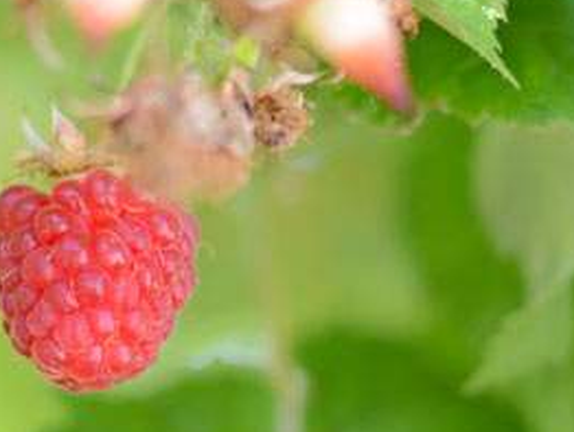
the thin stem at pixel 277,330 camera depth = 38.2 centimetres
